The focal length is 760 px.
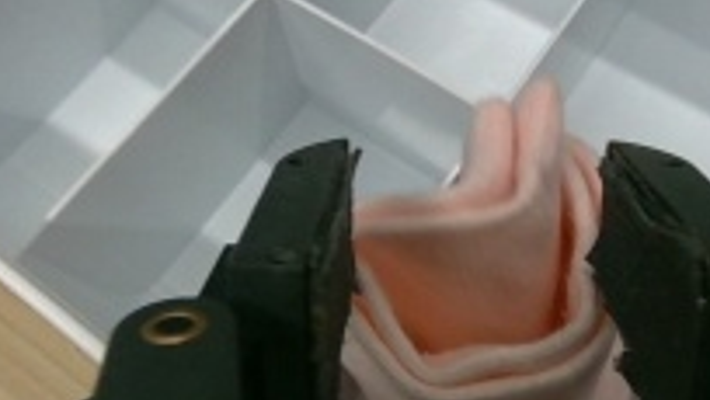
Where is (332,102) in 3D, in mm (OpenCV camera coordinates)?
(-6, -26, 203)

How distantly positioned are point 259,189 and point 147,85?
0.050 m

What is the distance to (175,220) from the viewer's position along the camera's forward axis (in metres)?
0.195

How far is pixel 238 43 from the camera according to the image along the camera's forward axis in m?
0.173

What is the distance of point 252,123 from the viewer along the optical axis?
0.652 ft

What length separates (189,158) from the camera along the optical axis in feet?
0.602

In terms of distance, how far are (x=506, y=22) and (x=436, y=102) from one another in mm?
75

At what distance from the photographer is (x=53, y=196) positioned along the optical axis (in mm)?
218

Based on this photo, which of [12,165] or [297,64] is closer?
[297,64]

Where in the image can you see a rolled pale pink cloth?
(495, 342)

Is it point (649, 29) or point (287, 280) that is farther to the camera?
point (649, 29)

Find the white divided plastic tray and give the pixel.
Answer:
(252, 1)

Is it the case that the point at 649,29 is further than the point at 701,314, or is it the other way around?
the point at 649,29

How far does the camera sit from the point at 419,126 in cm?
17.9

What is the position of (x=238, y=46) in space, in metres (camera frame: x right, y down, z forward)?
(-0.026, -0.035, 0.174)

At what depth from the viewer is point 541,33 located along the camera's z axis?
0.220m

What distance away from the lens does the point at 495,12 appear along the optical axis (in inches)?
8.84

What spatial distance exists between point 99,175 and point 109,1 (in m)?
0.082

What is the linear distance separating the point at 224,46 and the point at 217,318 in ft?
0.362
